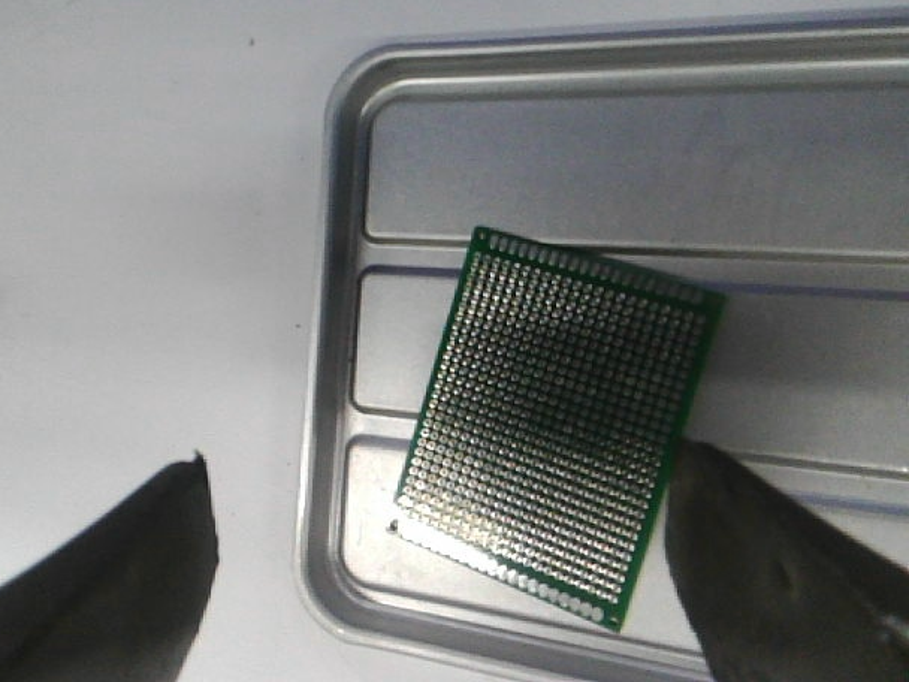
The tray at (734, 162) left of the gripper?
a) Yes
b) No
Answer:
b) No
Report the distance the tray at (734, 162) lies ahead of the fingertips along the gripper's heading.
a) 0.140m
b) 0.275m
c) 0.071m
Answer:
c) 0.071m
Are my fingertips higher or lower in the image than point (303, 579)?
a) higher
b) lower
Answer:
a) higher
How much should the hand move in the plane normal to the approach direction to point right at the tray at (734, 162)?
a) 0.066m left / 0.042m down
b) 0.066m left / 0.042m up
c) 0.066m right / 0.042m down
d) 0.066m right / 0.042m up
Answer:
d) 0.066m right / 0.042m up
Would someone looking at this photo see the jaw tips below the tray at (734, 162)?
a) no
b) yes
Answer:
b) yes
